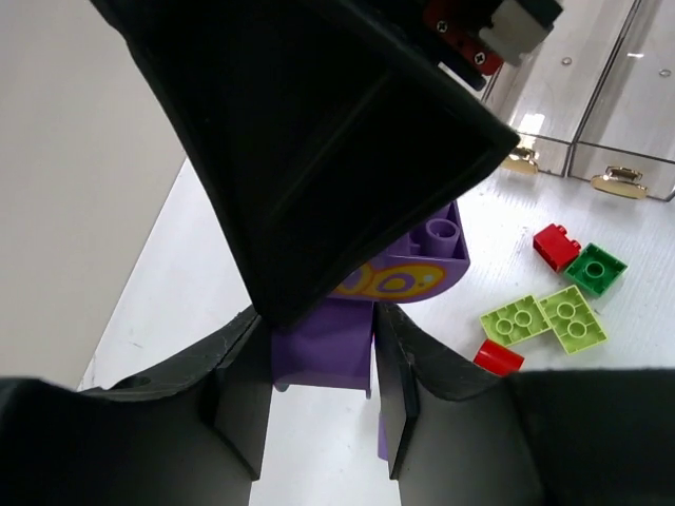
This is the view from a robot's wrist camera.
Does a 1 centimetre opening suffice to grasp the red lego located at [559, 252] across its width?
no
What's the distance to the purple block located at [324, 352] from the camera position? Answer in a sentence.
Along the camera's viewing axis, the purple block located at [324, 352] is 13.2 centimetres out.
